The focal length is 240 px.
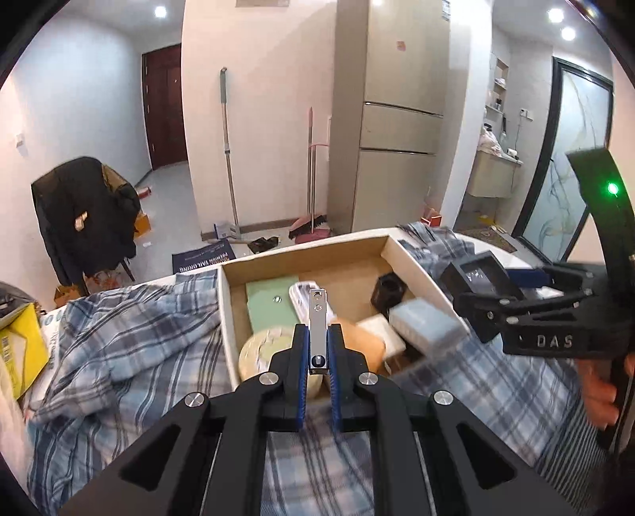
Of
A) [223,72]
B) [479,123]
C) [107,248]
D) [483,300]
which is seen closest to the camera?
[483,300]

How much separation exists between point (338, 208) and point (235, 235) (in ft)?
2.425

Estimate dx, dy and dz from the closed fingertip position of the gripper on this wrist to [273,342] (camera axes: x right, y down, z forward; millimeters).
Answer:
(-37, 28, 67)

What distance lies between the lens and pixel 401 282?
27.3 centimetres

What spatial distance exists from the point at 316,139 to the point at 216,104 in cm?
69.2

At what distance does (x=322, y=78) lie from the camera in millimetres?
1195

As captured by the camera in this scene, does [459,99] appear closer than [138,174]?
Yes

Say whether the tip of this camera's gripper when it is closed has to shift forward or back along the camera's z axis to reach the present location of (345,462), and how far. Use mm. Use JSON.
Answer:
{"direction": "forward", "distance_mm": 28}

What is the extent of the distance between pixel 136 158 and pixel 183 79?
8.266ft

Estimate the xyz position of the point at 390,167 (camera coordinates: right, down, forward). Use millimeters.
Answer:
(404, -556, 1225)

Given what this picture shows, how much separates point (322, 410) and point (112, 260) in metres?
1.421

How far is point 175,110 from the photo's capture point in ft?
9.082

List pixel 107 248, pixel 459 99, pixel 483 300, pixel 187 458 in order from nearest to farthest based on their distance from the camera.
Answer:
pixel 187 458 < pixel 483 300 < pixel 107 248 < pixel 459 99

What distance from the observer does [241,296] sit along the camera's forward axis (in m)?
0.291

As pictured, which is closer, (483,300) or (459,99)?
(483,300)

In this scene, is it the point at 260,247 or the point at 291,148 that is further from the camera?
the point at 260,247

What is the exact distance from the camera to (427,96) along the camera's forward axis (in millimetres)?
972

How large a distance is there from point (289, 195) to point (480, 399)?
1.642m

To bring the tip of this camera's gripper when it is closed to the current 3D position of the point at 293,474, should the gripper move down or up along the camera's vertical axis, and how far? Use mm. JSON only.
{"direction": "down", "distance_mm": 137}

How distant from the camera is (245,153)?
4.511ft

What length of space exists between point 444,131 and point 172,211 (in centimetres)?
243.3

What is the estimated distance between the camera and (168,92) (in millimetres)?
2519

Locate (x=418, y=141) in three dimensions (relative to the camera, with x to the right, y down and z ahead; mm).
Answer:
(567, -710, 1154)

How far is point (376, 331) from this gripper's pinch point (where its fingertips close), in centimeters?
13.3

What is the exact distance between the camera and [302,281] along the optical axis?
0.318 m

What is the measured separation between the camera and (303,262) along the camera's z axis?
31.9 centimetres

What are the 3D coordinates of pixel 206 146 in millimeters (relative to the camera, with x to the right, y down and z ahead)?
(-685, -754, 1264)
